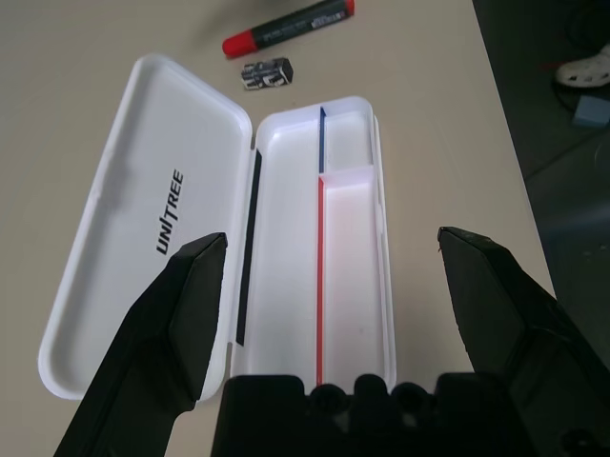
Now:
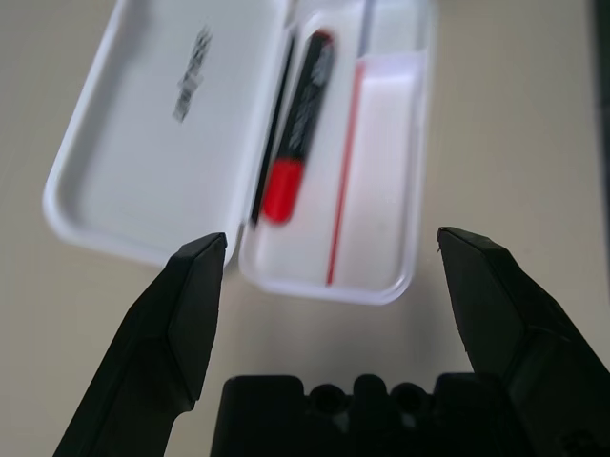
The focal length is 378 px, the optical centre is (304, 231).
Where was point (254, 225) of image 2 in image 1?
[240, 341]
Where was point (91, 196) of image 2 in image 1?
[83, 348]
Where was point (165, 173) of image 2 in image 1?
hidden
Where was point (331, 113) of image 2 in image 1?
[301, 224]
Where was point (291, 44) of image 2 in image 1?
[258, 160]
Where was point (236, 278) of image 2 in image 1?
hidden
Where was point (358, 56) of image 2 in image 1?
[319, 168]
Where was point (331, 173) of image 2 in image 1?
[307, 281]
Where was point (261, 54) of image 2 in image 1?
[232, 177]
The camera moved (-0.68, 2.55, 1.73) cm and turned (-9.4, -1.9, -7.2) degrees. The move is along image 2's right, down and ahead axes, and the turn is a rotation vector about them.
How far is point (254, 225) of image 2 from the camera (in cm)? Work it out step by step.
Same point in image 1: (240, 341)
Lens distortion: small
Corrected for the turn = (240, 341) rotated by (9.4, 1.9, 7.2) degrees = (246, 268)
Disparity in y = 268 − 225 = 43 px
Pixels from centre = 268 − 231 = 37 px
Depth = (focal length × move down − pixels from centre × move ahead) / disparity = (378 × 2.55 − 37 × 1.73) / 43 = (963.9 − 64.01) / 43 = 899.89 / 43 = 20.9 cm
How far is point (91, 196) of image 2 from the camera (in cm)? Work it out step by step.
Same point in image 1: (83, 348)
Lens distortion: small
Corrected for the turn = (83, 348) rotated by (9.4, 1.9, 7.2) degrees = (97, 255)
Disparity in y = 255 − 196 = 59 px
Pixels from centre = 255 − 231 = 24 px
Depth = (focal length × move down − pixels from centre × move ahead) / disparity = (378 × 2.55 − 24 × 1.73) / 59 = (963.9 − 41.52) / 59 = 922.38 / 59 = 15.6 cm
